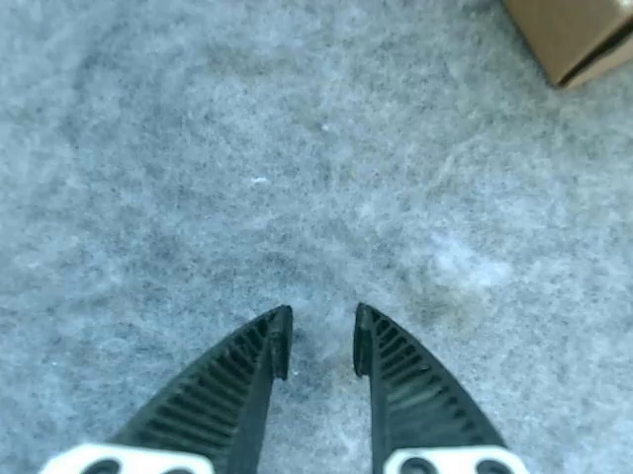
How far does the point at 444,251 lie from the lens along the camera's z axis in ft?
0.465

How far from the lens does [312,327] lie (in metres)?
0.138

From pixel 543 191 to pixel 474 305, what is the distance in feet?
0.143

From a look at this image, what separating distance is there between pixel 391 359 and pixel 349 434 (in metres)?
0.044

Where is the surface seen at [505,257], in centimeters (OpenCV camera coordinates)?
(5.6, 0.6, 14.2)

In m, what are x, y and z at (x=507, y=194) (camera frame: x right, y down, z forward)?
(0.058, -0.014, 0.144)

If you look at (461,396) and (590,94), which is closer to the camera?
(461,396)

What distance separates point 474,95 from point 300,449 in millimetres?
125

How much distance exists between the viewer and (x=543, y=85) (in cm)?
14.8

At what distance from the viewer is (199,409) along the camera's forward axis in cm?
8.7

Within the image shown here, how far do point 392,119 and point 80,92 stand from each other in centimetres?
10.3

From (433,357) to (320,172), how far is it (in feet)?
0.230

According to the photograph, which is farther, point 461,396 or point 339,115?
point 339,115

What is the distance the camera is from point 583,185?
145 mm

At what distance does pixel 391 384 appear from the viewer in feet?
0.311

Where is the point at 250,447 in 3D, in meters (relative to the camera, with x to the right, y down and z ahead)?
(-0.015, 0.042, 0.089)

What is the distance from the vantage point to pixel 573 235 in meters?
0.143

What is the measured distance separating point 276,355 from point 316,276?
3.5cm

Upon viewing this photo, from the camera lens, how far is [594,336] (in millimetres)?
139

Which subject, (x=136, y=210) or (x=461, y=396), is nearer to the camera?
(x=461, y=396)

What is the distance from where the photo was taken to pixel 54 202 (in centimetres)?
14.3
